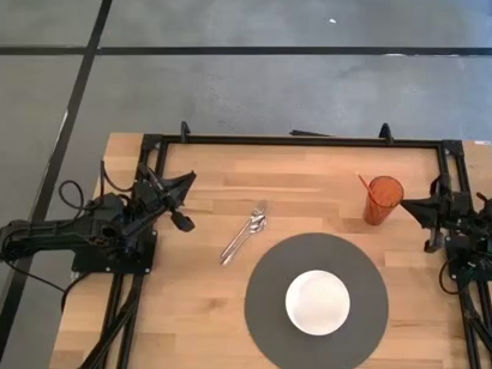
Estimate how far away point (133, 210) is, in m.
0.840
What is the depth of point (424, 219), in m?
0.869
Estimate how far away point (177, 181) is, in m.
0.866
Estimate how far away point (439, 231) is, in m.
0.814
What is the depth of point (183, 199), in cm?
89.1
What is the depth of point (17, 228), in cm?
84.9
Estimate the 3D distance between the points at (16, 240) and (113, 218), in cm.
26.1
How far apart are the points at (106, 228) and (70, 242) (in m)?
0.168
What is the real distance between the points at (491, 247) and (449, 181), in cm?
20.1
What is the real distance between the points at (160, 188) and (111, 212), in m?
0.136
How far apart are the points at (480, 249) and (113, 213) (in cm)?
83.0
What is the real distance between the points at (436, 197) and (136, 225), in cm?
66.7
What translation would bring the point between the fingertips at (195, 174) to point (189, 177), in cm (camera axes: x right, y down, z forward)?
-1.3, 0.9, -0.4
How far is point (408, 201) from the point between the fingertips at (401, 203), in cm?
1.6
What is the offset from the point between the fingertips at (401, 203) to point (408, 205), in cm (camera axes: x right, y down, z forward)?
1.3, 0.5, -1.0
